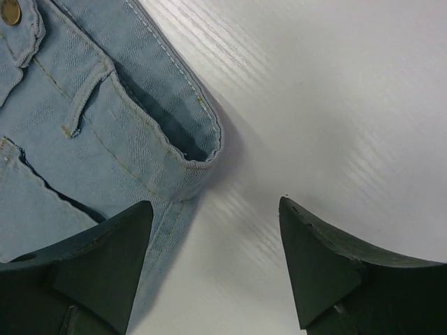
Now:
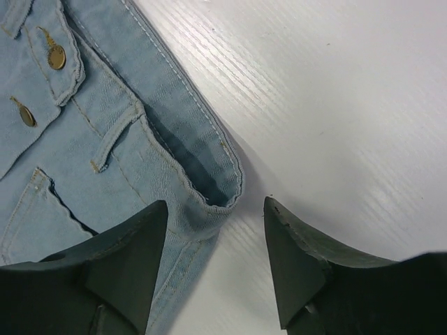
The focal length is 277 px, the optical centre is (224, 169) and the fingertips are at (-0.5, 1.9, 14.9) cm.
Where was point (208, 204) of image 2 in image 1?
[186, 159]
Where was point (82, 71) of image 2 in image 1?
[41, 25]
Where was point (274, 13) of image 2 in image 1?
out of view
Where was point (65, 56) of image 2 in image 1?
[20, 9]
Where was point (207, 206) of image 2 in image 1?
[186, 161]
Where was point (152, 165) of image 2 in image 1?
[126, 123]
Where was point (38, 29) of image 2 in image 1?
out of view
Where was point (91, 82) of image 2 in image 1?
[54, 39]
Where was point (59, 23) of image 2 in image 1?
out of view
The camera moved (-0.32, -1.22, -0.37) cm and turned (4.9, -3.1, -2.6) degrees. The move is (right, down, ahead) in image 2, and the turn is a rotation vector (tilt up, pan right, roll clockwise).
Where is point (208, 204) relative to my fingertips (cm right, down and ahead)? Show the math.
Same point in image 1: (186, 159)
Lens distortion: small
With the camera's turn undone = (186, 159) rotated by (-4.9, 3.1, 2.6) degrees = (201, 181)
Disparity in y = 181 - 204 = -23 px
Pixels from centre = 181 - 169 = 12 px
Depth = (focal length · move down - pixels from centre · move ahead) / disparity = (277 · (-1.22) - 12 · (-0.37)) / (-23) = (-337.94 - (-4.44)) / (-23) = -333.5 / (-23) = 14.5 cm
Right of the camera = (x - centre x) · depth / focal length = (208 - 224) · 14.5 / 277 = -0.8 cm
Down from the camera = (y - centre y) · depth / focal length = (204 - 169) · 14.5 / 277 = 1.8 cm
From the fingertips = (right, down, depth) - fingertips = (-0.8, 1.8, 14.5) - (-0.5, 1.9, 14.9) = (-0.3, -0.1, -0.4) cm
Between the fingers? yes
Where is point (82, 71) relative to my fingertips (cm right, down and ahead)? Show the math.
Same point in image 1: (41, 25)
Lens distortion: small
With the camera's turn undone = (41, 25) rotated by (-4.9, 3.1, 2.6) degrees = (74, 51)
Disparity in y = 51 - 71 = -20 px
Pixels from centre = 51 - 169 = -118 px
Depth = (focal length · move down - pixels from centre · move ahead) / disparity = (277 · (-1.22) - (-118) · (-0.37)) / (-20) = (-337.94 - 43.66) / (-20) = -381.6 / (-20) = 19.1 cm
Right of the camera ≈ -10.0 cm
Down from the camera ≈ -6.8 cm
From the fingertips = (right, down, depth) - fingertips = (-10.0, -6.8, 19.1) - (-0.5, 1.9, 14.9) = (-9.5, -8.7, 4.2) cm
Between the fingers? no
